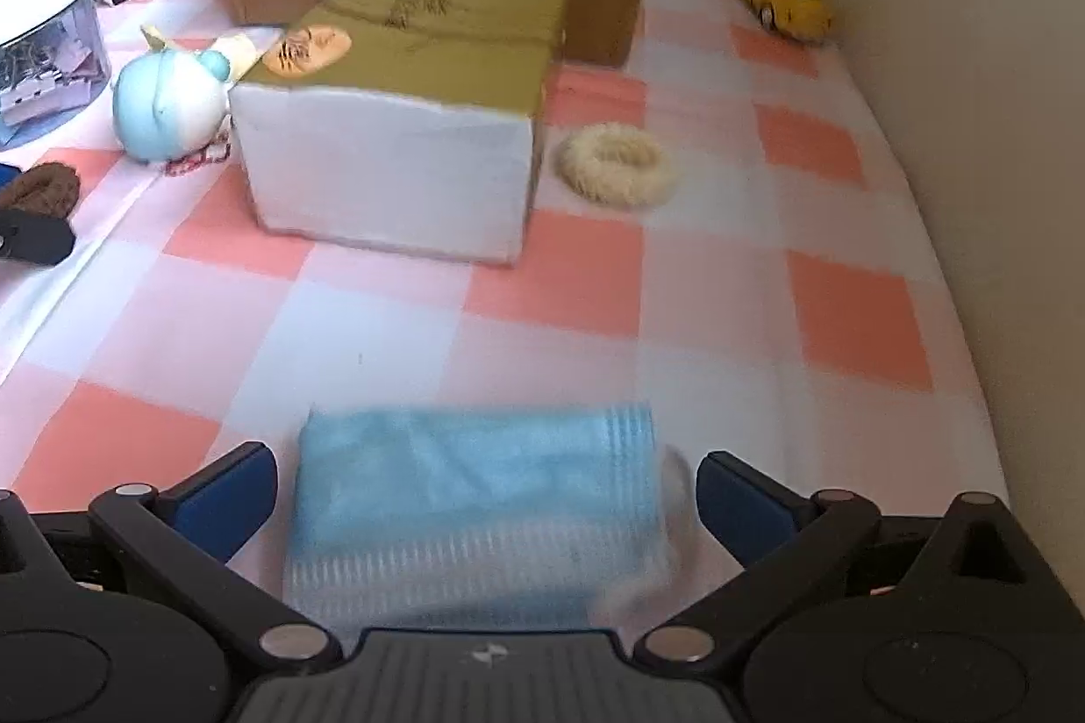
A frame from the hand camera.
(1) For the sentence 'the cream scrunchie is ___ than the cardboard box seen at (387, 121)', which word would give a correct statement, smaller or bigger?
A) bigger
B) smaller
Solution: B)
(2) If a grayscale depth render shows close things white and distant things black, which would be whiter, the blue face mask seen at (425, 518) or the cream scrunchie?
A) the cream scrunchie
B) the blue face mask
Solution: B)
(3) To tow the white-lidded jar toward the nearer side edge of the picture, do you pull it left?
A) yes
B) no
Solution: A)
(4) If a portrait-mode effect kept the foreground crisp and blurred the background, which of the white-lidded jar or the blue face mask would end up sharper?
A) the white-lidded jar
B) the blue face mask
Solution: B)
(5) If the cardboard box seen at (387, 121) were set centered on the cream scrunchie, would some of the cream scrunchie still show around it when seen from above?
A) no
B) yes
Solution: A)
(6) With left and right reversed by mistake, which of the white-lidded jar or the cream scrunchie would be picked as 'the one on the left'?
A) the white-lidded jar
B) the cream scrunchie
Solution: B)
